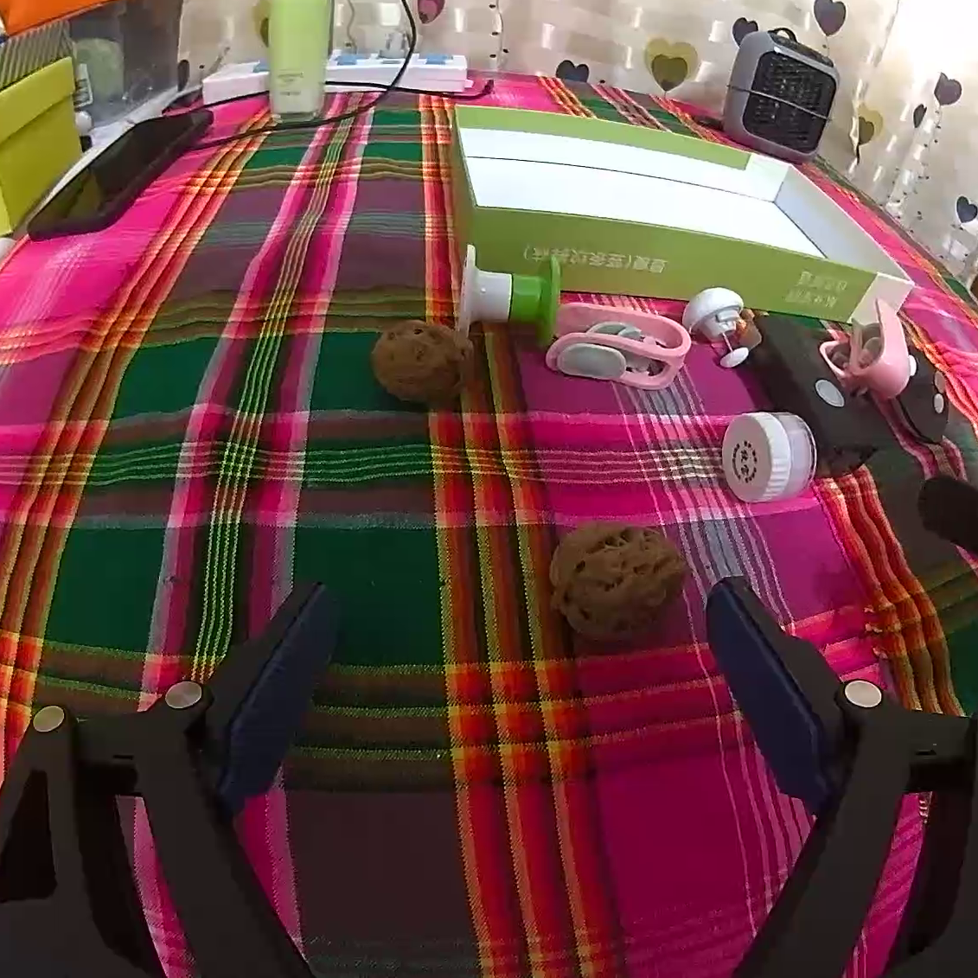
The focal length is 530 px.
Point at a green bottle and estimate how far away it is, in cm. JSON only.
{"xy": [298, 25], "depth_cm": 26.7}
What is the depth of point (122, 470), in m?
0.128
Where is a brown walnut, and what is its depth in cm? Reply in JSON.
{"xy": [618, 580], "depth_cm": 10.6}
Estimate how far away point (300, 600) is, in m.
0.097
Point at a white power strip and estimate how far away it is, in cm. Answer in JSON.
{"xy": [382, 71], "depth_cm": 37.8}
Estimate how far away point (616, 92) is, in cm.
51.0
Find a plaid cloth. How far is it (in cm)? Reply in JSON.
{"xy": [177, 459], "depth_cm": 13.4}
